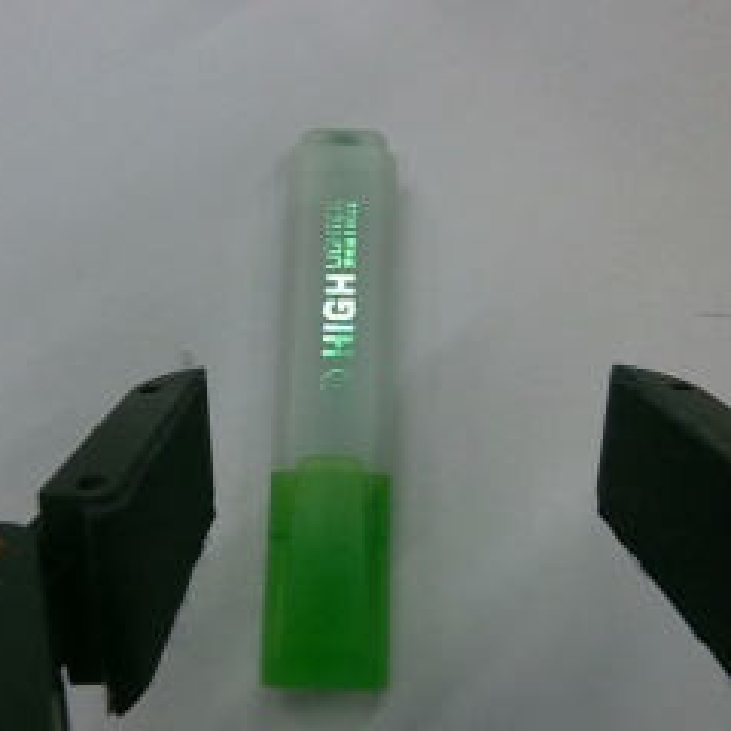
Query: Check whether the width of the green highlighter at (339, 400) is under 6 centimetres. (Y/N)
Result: Y
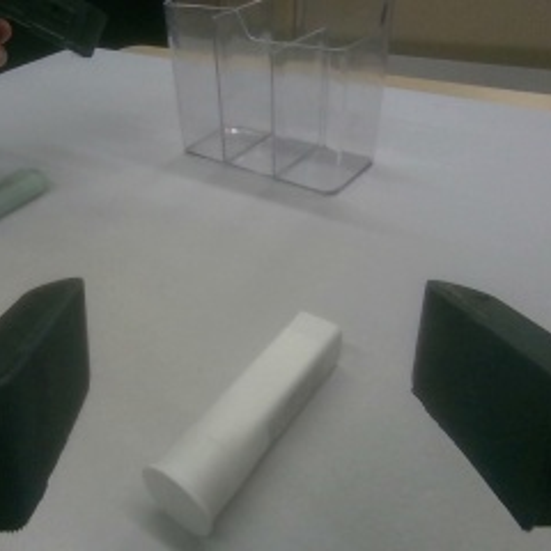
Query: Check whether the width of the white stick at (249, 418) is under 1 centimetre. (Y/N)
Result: N
